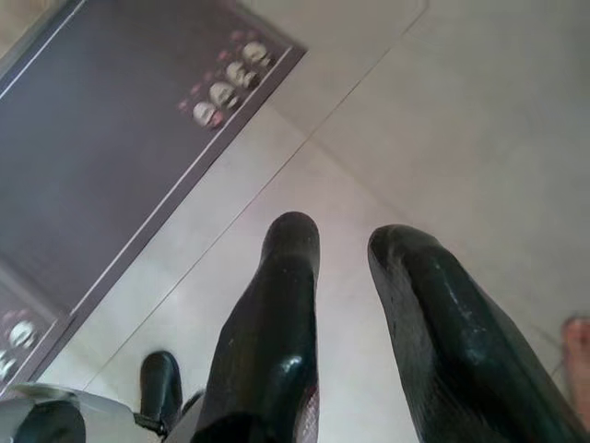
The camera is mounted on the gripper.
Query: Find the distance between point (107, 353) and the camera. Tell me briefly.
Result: Point (107, 353) lies at roughly 67.0 cm from the camera.
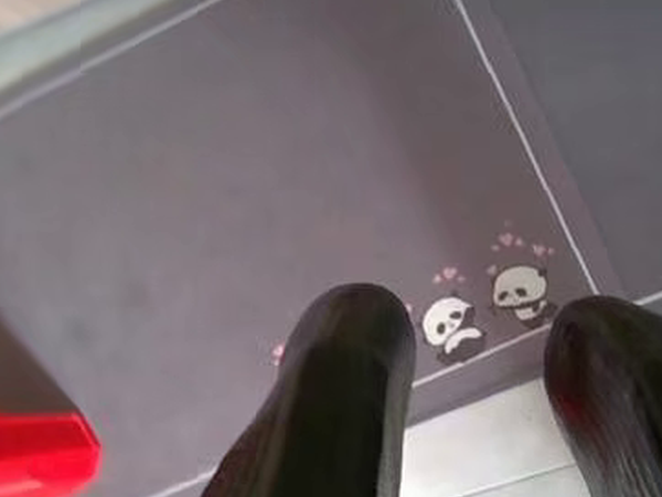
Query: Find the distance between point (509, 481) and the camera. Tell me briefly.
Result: Point (509, 481) lies at roughly 61.0 cm from the camera.
